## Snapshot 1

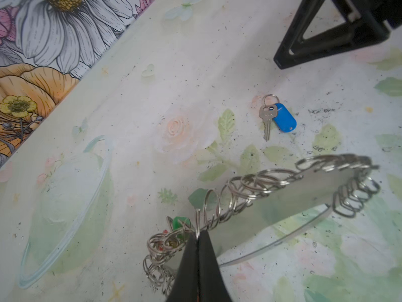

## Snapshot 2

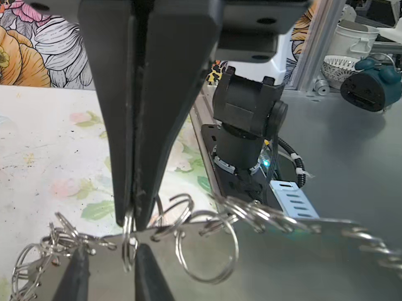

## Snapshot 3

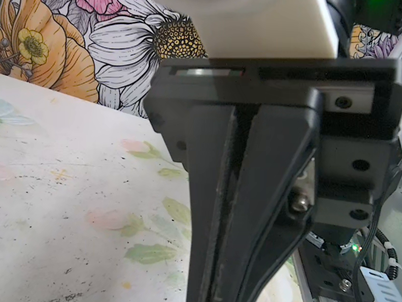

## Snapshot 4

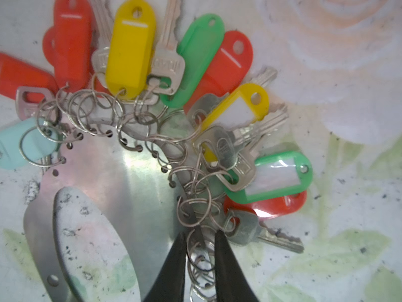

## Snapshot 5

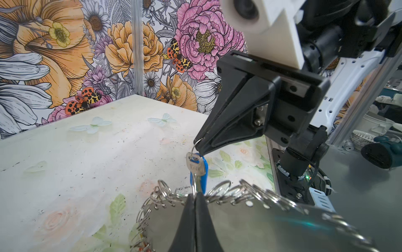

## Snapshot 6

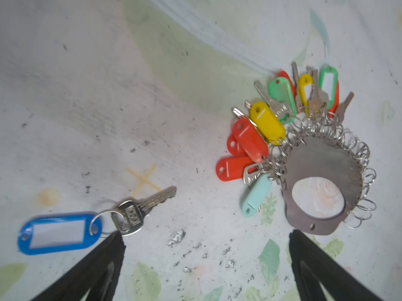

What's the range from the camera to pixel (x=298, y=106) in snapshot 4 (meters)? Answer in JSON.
{"value_m": 0.094}
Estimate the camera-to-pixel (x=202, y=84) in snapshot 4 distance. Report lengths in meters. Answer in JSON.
{"value_m": 0.089}
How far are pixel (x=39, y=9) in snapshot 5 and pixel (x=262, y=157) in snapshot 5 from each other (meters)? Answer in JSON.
{"value_m": 0.792}
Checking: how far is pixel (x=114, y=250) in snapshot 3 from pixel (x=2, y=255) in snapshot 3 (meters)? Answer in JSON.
{"value_m": 0.091}
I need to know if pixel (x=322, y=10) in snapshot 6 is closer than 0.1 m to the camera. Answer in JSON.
{"value": false}
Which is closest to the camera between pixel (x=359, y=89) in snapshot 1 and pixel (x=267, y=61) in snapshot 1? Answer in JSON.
{"value": "pixel (x=359, y=89) in snapshot 1"}
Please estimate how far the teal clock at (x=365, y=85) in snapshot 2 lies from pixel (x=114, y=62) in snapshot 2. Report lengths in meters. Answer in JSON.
{"value_m": 0.721}
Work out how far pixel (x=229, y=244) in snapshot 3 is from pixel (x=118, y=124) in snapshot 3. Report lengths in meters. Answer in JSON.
{"value_m": 0.499}
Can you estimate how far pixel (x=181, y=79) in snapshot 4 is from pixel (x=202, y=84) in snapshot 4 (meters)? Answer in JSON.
{"value_m": 0.012}
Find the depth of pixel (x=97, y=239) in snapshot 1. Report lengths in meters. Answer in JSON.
{"value_m": 0.280}
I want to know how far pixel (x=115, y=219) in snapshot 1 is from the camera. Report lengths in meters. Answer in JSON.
{"value_m": 0.281}
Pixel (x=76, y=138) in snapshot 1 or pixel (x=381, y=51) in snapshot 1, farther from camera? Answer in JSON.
{"value": "pixel (x=76, y=138) in snapshot 1"}
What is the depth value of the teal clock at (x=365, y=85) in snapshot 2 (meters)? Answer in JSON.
{"value_m": 0.705}
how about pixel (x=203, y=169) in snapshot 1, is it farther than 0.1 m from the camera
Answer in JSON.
{"value": true}
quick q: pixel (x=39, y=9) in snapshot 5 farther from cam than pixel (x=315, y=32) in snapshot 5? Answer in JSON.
{"value": true}
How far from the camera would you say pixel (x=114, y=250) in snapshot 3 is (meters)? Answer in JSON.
{"value_m": 0.318}
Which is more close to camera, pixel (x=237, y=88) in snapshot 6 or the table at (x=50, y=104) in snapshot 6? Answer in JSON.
{"value": "table at (x=50, y=104) in snapshot 6"}
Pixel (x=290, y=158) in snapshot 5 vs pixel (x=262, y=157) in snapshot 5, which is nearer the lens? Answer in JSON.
{"value": "pixel (x=290, y=158) in snapshot 5"}
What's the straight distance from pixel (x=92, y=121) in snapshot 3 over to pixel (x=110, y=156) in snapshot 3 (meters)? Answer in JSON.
{"value_m": 0.111}
